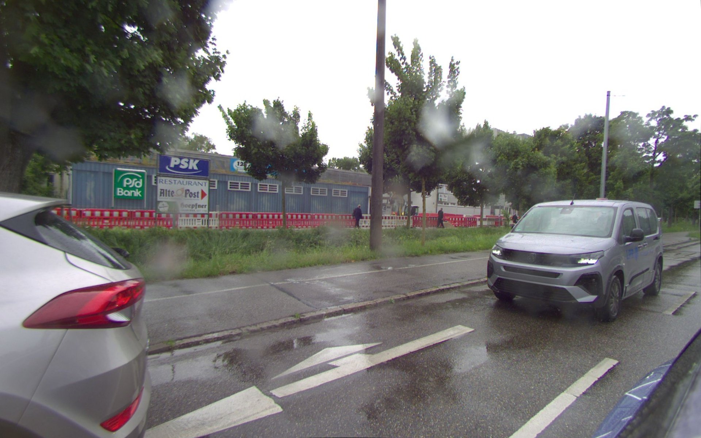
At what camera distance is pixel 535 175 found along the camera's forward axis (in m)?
18.1

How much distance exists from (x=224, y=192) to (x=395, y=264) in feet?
83.6

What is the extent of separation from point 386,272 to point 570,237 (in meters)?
4.05

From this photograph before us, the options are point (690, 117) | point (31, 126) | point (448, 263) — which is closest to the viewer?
point (31, 126)

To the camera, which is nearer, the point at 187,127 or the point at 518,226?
the point at 518,226

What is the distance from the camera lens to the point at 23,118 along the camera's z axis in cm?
594

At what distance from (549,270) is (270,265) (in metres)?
5.89

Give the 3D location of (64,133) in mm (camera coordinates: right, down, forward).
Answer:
(-4953, -1372, 6379)

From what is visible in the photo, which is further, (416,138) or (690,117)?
(690,117)

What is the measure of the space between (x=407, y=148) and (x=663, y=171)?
1530 inches

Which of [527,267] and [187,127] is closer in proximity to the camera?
[527,267]

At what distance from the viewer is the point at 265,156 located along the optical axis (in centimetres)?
1686

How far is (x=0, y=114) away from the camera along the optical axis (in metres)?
5.49

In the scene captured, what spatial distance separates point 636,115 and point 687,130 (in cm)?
432

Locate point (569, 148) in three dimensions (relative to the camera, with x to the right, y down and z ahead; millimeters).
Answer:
(21626, -6151, 35019)

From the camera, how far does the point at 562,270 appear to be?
509 cm

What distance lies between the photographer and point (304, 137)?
16.9 meters

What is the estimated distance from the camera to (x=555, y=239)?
5497 millimetres

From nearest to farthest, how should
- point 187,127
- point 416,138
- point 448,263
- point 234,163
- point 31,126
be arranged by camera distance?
point 31,126 → point 187,127 → point 448,263 → point 416,138 → point 234,163

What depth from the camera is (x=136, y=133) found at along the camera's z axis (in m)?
6.77

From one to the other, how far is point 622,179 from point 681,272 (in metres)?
24.6

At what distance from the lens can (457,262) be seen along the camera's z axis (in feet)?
33.9

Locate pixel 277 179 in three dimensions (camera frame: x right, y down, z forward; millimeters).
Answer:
(-3621, -1799, 19118)
